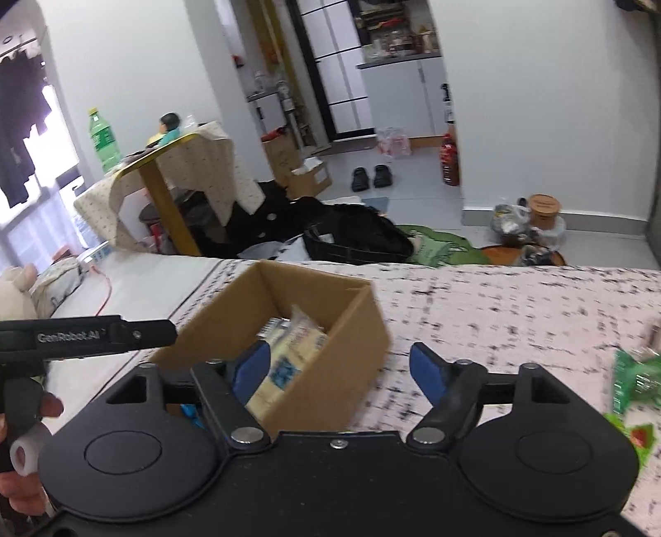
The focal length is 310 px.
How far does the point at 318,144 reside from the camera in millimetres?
3009

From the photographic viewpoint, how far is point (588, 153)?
2.735 feet

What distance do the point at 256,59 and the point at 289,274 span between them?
3.13 m

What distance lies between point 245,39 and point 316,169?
1.86m

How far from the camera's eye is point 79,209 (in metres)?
0.65

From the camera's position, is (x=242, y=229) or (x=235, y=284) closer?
(x=235, y=284)

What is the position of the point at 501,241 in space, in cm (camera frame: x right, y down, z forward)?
(62.4, -12.0, 107.6)

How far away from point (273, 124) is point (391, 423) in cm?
282.9

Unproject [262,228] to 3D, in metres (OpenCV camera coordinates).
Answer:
(-0.375, -0.210, 1.459)

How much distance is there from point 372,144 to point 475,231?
1.78 meters

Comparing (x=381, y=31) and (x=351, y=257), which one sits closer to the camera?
(x=351, y=257)

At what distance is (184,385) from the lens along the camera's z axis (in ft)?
0.26

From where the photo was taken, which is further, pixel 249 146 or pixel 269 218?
pixel 249 146

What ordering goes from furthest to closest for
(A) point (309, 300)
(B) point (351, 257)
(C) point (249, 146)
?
(C) point (249, 146) → (B) point (351, 257) → (A) point (309, 300)

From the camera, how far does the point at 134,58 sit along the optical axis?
111.8 cm

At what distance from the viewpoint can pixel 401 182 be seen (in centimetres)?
178.2

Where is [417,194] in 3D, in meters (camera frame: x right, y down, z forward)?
(0.421, -0.422, 1.613)

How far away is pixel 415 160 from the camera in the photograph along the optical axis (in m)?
2.03

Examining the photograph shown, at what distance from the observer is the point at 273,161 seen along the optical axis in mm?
1811

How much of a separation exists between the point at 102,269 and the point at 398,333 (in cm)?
97.6

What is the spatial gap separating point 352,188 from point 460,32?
3.811 ft

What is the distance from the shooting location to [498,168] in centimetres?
107.8

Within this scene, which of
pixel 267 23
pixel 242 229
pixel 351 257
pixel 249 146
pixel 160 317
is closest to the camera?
pixel 160 317
